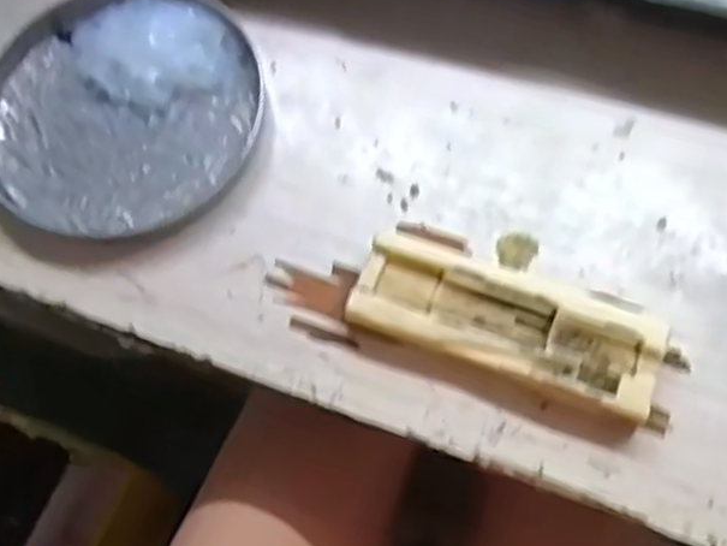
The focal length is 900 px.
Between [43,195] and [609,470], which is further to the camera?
[43,195]

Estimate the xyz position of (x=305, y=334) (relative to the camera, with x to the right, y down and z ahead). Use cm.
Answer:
(-2.7, 2.9, 42.6)

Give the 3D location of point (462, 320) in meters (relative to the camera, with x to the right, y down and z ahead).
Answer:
(0.045, 0.021, 0.408)

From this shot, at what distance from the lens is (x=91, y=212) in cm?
45.9

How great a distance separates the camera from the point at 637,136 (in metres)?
0.448

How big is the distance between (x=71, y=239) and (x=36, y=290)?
30 millimetres

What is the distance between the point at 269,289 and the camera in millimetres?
433

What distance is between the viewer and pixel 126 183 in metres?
0.465

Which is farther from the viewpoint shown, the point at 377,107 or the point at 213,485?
the point at 213,485

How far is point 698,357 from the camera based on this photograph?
0.407 metres

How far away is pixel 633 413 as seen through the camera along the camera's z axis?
0.382 meters

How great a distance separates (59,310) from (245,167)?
4.52 inches

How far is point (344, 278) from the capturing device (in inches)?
17.00

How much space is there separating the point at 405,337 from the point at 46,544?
0.423 metres

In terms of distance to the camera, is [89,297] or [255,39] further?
[255,39]

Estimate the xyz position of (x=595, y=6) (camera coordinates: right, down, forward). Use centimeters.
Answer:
(12.2, -14.0, 46.4)

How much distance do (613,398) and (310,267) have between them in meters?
0.153

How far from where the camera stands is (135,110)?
1.537ft

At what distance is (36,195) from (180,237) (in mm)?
79

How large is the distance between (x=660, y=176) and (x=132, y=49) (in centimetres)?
27.6

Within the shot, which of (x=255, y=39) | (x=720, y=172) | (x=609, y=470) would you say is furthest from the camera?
(x=255, y=39)

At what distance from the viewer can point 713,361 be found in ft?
1.333

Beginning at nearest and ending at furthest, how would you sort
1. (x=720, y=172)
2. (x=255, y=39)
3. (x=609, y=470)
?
1. (x=609, y=470)
2. (x=720, y=172)
3. (x=255, y=39)
